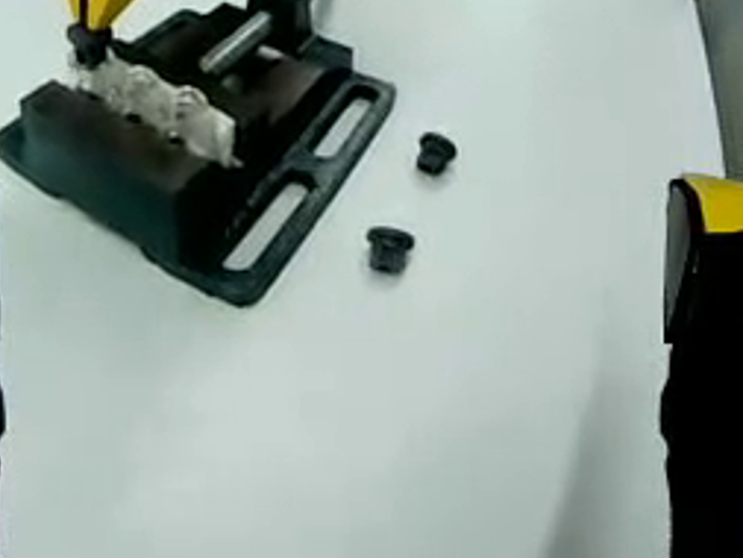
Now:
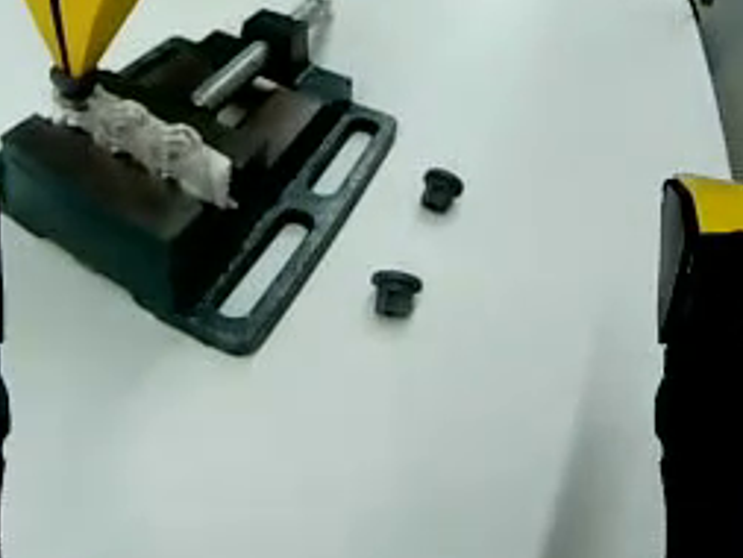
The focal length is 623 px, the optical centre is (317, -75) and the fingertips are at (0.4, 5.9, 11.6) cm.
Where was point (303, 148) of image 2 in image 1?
[305, 112]
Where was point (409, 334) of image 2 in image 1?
[405, 290]
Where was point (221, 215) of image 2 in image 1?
[225, 173]
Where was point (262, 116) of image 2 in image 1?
[266, 82]
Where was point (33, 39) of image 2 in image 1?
out of view
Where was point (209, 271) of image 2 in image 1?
[214, 226]
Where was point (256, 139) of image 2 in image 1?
[260, 103]
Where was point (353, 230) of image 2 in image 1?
[352, 190]
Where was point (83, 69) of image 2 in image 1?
[100, 25]
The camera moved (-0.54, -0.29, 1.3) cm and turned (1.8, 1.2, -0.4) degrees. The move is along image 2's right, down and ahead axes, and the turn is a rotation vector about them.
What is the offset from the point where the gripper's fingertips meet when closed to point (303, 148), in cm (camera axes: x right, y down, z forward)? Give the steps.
Match in image 1: (305, 112)
Lens distortion: too large to triangulate
Depth by eye ≈ 25.3 cm
Right of the camera ≈ -0.6 cm
Down from the camera ≈ 9.5 cm
Offset = (right, down, depth) - fingertips = (-0.6, 9.5, 25.3) - (0.4, 5.9, 11.6) = (-1.0, 3.6, 13.7) cm
If I closed now, would that point be between the fingertips? no
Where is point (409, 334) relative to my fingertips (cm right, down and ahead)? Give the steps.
Match in image 1: (405, 290)
Lens distortion: too large to triangulate
Depth by eye ≈ 18.2 cm
Right of the camera ≈ 3.2 cm
Down from the camera ≈ 14.4 cm
Offset = (right, down, depth) - fingertips = (3.2, 14.4, 18.2) - (0.4, 5.9, 11.6) = (2.8, 8.5, 6.6) cm
If I closed now, would that point be between the fingertips? no
